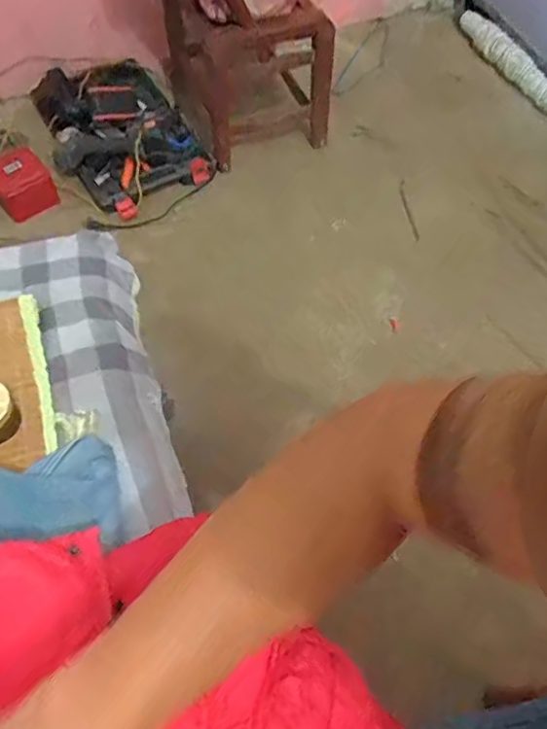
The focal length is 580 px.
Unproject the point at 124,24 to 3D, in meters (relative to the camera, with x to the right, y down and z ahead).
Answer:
(-0.357, -0.812, 1.377)

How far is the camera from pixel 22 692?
392 millimetres

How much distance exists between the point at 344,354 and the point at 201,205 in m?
0.488

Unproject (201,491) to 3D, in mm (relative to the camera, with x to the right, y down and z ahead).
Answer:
(-117, 208, 946)

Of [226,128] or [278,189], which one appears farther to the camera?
[278,189]

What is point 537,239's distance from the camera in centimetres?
117.1

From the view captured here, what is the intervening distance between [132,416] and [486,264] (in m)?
0.893

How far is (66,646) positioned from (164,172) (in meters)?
1.082

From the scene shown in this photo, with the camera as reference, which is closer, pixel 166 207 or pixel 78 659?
pixel 78 659

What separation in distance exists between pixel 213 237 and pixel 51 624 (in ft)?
3.184

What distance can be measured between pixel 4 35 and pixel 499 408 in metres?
1.550

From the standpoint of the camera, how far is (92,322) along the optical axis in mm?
670

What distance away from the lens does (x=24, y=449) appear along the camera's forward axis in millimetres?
599

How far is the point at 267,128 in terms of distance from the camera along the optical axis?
1.325 meters

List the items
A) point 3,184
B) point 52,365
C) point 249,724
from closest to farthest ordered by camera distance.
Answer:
point 249,724
point 52,365
point 3,184

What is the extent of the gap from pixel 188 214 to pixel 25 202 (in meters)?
0.355

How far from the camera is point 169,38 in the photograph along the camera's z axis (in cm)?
140.6

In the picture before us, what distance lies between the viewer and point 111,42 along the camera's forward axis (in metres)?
1.378

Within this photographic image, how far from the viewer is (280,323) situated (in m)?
1.204

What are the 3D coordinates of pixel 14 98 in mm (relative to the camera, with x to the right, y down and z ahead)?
(-652, -669, 1451)

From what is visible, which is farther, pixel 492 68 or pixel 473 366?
pixel 492 68

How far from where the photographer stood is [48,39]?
4.554 feet

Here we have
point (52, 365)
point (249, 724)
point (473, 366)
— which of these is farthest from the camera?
point (473, 366)
